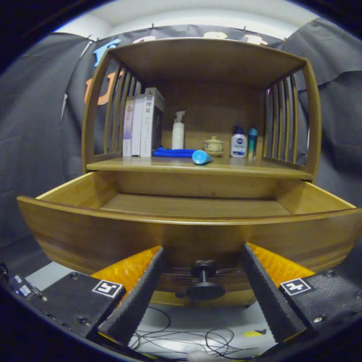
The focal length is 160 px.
Operator: Find the distance between the point at x=334, y=225 and the camera. In cm, please.
Robot: 11.1cm
Operator: The blue cloth at x=173, y=152: how much farther than the drawer at x=193, y=233, in cm?
Robot: 37.6cm
Operator: For this image, determine the depth of the white pump bottle at x=178, y=131. In cm, please.
Robot: 56.8cm
Operator: The point at x=200, y=156 — depth, in cm?
Robot: 32.5cm
Operator: camera-to-point at x=160, y=138 minus camera-to-point at x=240, y=72, in cm?
Robot: 20.5cm
Operator: Would you say the point at x=323, y=237 or the point at x=126, y=96 is farther from the camera?
Robot: the point at x=126, y=96
Operator: Estimate the distance between the camera and the cabinet at x=198, y=100. In cm, please.
Robot: 57.1cm
